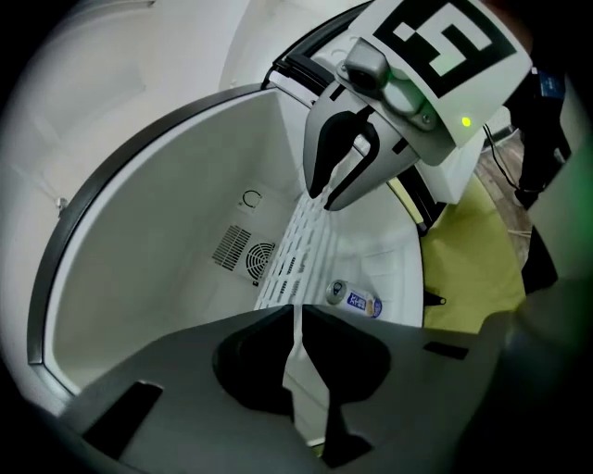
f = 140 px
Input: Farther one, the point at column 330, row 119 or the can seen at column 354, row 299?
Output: The can seen at column 354, row 299.
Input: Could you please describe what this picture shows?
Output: A wide-angle view from a gripper looks into an open white compartment, like a small fridge or cooler, with a drink can inside and another gripper bearing a black-and-white marker above it.
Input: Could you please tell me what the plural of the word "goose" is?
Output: The plural of "goose" is "geese".
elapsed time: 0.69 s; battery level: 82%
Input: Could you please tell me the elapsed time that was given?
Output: 0.69 s
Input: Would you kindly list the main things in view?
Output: Two grippers, a can, an open white fridge-like compartment, a black-and-white marker
